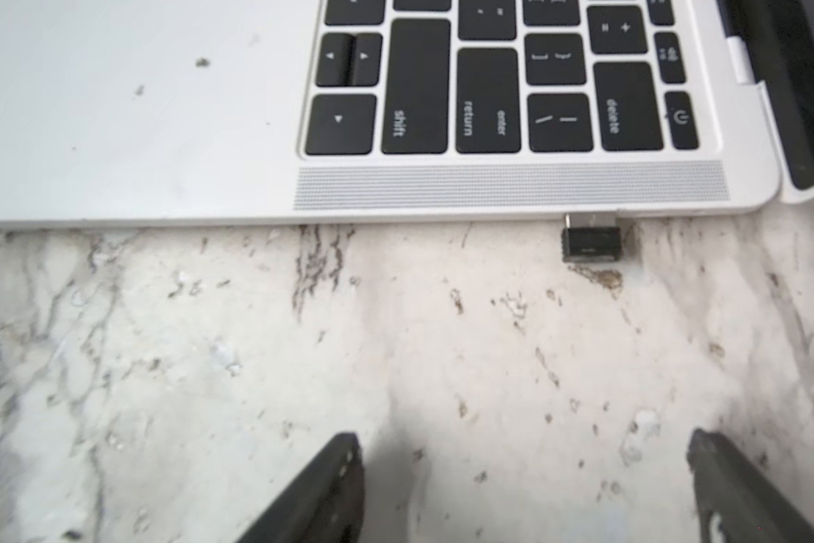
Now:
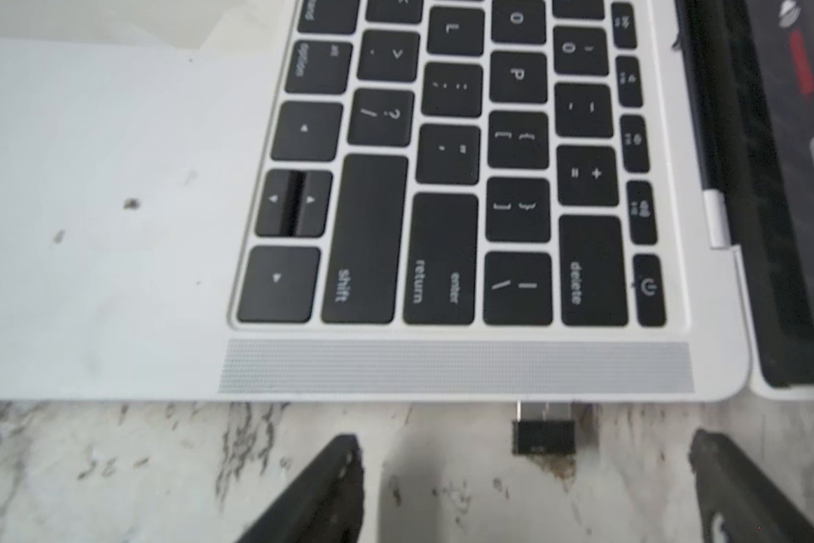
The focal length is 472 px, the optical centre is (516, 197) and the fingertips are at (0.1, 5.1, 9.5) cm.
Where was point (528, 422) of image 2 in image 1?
[577, 229]
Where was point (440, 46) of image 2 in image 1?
out of view
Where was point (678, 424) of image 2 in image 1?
[715, 243]
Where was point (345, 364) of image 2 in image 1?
[406, 185]
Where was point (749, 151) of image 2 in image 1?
out of view
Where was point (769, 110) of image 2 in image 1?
out of view
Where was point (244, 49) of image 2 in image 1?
out of view
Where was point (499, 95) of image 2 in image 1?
out of view
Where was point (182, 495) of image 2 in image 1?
[263, 309]
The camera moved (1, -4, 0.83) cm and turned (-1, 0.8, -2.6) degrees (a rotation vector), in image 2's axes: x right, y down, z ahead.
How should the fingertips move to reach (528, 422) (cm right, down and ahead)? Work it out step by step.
Same point in image 1: (577, 229)
Lens distortion: small
Corrected for the turn = (577, 229) rotated by (1, -0.8, 2.6) degrees = (569, 223)
Parallax in y = 223 − 422 = -199 px
Pixels from centre = 223 − 197 = 26 px
Depth = (focal length × move down − pixels from centre × move ahead) / parallax = (472 × (-4) − 26 × 0.83) / (-199) = (-1888 − 21.58) / (-199) = -1909.58 / (-199) = 9.6 cm
Right of the camera ≈ 0.2 cm
Down from the camera ≈ 4.3 cm
From the fingertips = (right, down, depth) − fingertips = (0.2, 4.3, 9.6) − (0.1, 5.1, 9.5) = (0.1, -0.8, 0.1) cm
Would the fingertips close on that exact spot? yes
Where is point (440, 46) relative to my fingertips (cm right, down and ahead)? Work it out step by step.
Same point in image 1: out of view, so can't triangulate
Depth by eye ≈ 13.7 cm
Right of the camera ≈ -2.2 cm
Down from the camera ≈ -4.1 cm
From the fingertips = (right, down, depth) − fingertips = (-2.2, -4.1, 13.7) − (0.1, 5.1, 9.5) = (-2.3, -9.2, 4.2) cm
Would the fingertips close on that exact spot? no
